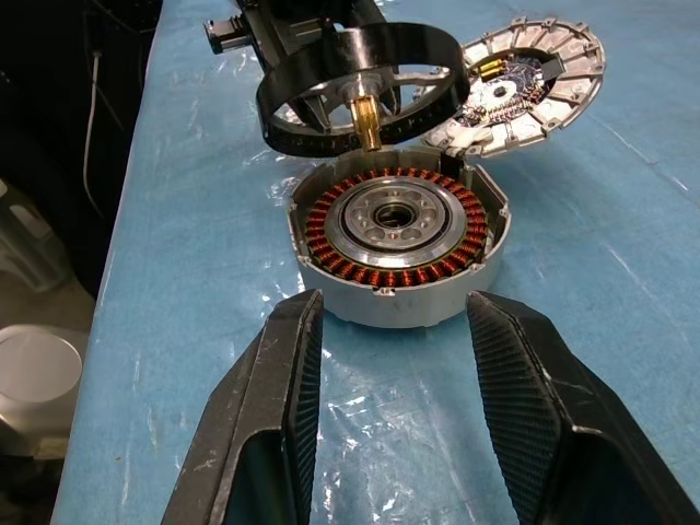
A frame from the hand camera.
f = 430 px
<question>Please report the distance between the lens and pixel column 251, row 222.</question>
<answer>about 0.237 m</answer>
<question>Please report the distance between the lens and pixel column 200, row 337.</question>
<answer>about 0.189 m</answer>
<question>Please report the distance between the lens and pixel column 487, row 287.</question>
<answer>about 0.169 m</answer>
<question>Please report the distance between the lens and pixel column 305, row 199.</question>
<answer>about 0.194 m</answer>
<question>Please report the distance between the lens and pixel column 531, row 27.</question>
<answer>about 0.221 m</answer>
